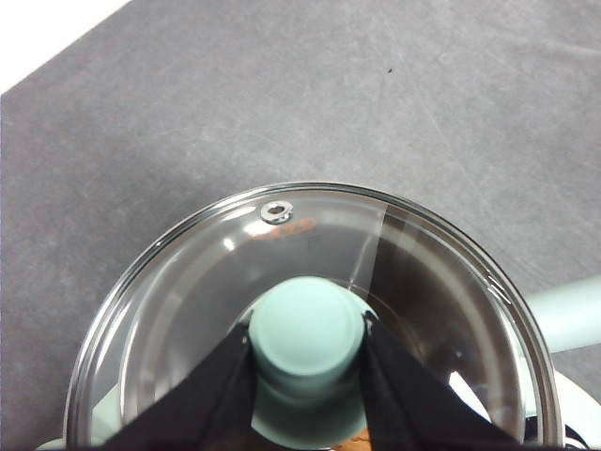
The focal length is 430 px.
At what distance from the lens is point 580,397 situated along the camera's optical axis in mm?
242

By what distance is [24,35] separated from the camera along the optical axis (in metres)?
0.405

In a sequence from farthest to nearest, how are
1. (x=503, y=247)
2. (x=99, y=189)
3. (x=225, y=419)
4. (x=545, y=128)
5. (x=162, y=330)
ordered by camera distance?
(x=545, y=128) → (x=99, y=189) → (x=503, y=247) → (x=162, y=330) → (x=225, y=419)

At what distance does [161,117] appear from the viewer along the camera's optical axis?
401 mm

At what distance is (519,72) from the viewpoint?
42.2cm

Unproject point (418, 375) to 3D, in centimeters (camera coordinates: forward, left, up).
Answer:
(8.6, -2.2, -3.0)

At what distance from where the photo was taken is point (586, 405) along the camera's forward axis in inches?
9.46

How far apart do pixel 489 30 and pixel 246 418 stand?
1.542 ft

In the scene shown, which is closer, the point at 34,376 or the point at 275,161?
the point at 34,376

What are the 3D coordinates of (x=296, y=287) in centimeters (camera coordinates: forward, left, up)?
(11.7, 0.3, -1.7)

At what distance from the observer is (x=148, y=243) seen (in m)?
0.346

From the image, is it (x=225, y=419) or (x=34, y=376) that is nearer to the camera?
(x=225, y=419)

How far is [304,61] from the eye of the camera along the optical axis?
0.431m

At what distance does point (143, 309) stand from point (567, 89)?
1.414ft

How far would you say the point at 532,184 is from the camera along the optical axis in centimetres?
36.8

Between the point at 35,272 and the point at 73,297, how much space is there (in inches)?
1.60

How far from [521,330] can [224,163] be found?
28.6 centimetres

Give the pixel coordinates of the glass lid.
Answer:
[188,311]
